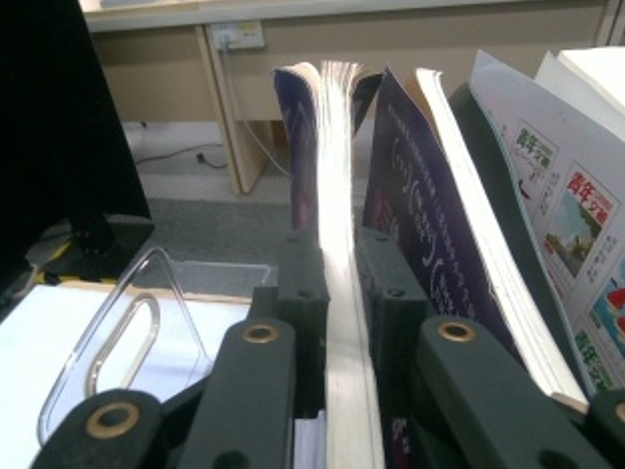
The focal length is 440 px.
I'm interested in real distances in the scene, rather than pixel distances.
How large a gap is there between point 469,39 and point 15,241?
153.9cm

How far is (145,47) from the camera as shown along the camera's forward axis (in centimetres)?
149.2

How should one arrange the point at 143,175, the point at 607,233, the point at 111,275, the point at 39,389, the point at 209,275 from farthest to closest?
the point at 143,175 > the point at 111,275 > the point at 39,389 > the point at 209,275 > the point at 607,233

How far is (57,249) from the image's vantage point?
154.0 cm

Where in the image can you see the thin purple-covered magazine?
[341, 241]

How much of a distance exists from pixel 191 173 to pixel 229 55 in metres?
0.68

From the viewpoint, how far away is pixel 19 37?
1082 millimetres

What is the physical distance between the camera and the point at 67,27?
3.527ft

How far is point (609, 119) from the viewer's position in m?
0.14

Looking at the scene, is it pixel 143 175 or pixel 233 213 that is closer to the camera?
pixel 233 213

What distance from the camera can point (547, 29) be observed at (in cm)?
123.2

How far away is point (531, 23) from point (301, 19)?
2.149 feet

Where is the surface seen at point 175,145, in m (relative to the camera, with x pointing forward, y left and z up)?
(2.219, 0.711, 0.460)

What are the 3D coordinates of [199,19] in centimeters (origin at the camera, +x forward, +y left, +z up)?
(137.7, 36.4, 69.1)

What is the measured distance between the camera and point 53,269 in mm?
1466

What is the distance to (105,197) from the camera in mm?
1410

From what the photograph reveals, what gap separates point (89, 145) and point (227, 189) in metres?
0.65

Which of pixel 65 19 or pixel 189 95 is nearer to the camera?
pixel 65 19
